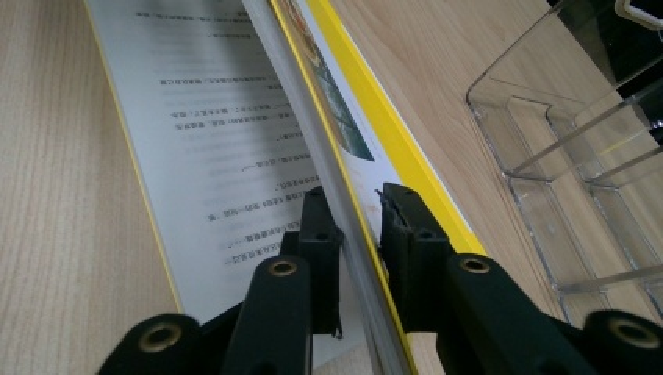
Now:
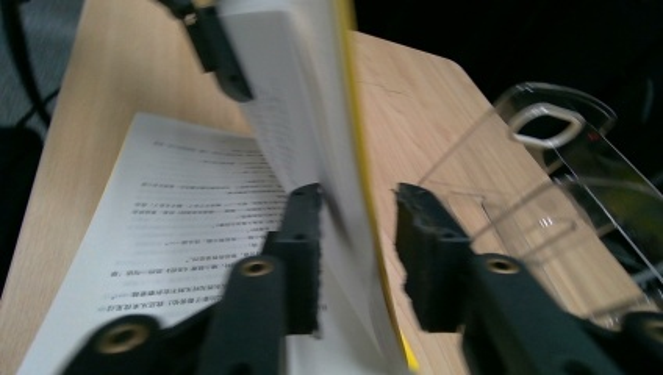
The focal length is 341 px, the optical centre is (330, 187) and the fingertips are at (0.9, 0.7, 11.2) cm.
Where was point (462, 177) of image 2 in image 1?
[521, 80]
